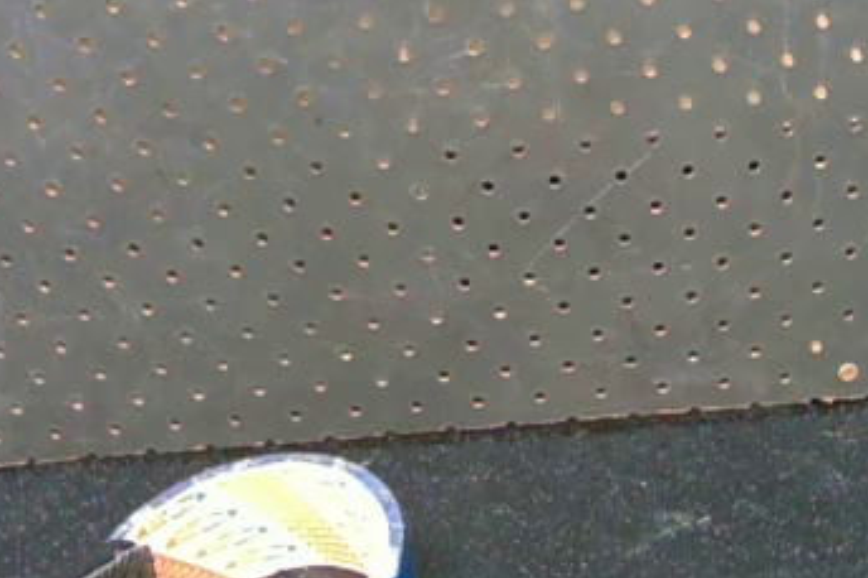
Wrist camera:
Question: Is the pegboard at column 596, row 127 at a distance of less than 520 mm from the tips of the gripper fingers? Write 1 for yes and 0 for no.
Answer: 1

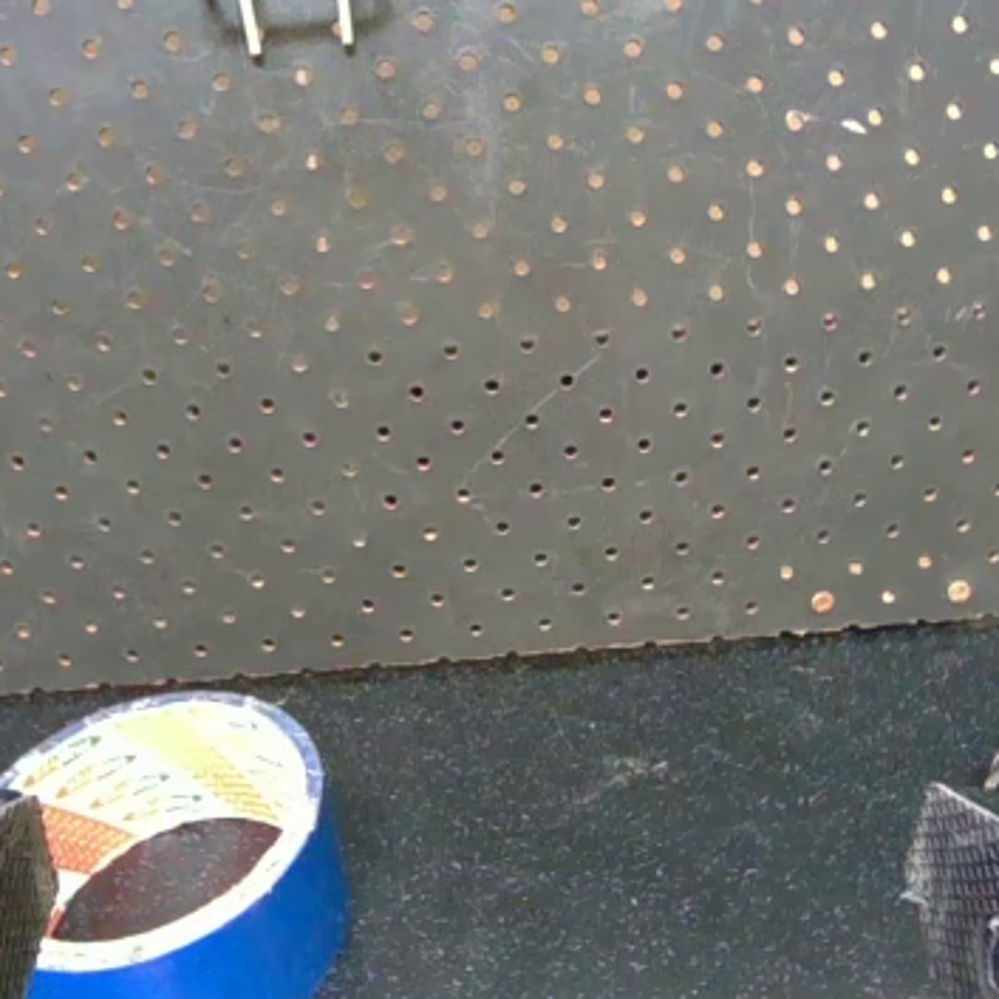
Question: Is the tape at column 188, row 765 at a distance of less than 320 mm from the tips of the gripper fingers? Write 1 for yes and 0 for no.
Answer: 1

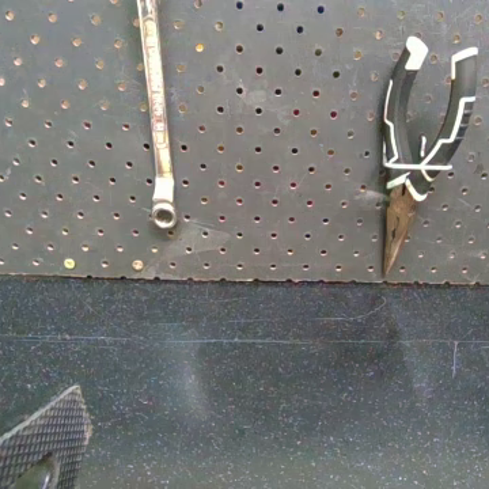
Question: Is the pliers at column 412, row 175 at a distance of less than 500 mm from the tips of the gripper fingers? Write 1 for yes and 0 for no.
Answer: 1

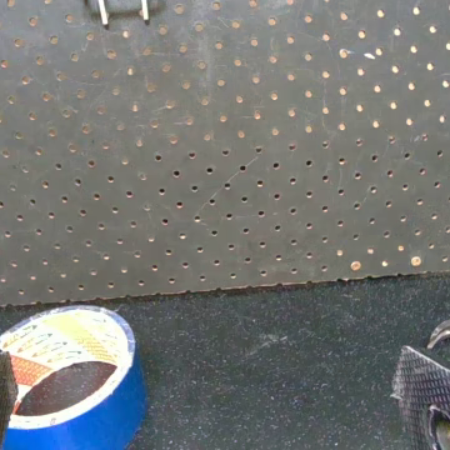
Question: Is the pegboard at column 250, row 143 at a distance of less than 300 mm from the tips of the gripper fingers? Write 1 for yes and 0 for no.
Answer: 1

